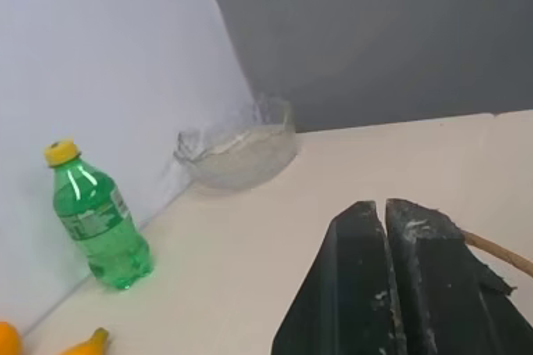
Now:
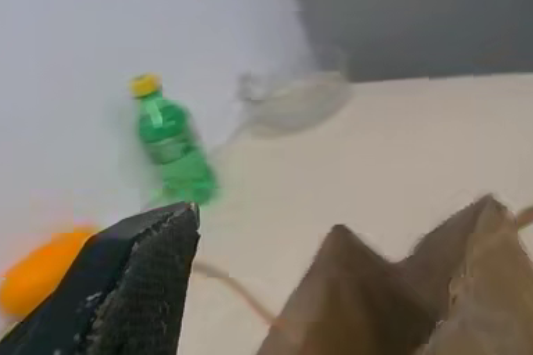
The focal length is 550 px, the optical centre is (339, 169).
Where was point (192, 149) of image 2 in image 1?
[119, 220]
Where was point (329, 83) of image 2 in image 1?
[273, 137]
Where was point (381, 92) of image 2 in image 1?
[329, 142]
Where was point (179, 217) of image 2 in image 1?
on the gripper
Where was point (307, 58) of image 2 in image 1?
[250, 111]
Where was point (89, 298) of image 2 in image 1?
on the gripper
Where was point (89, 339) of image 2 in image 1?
on the gripper
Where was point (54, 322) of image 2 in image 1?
on the gripper
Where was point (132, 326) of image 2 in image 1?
on the gripper
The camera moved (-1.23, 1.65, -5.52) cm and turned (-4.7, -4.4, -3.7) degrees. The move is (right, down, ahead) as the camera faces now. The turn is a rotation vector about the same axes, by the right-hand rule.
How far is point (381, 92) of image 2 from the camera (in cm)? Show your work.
Match in image 1: (329, 142)
Lens distortion: small
Corrected for the turn = (329, 142) rotated by (4.7, 4.4, 3.7) degrees = (375, 97)
Disparity in x = 375 - 381 = -6 px, too small to triangulate
Depth ≈ 80.4 cm
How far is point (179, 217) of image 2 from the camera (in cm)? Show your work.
Match in image 1: it moves with the camera, so can't triangulate
Depth ≈ 9.7 cm
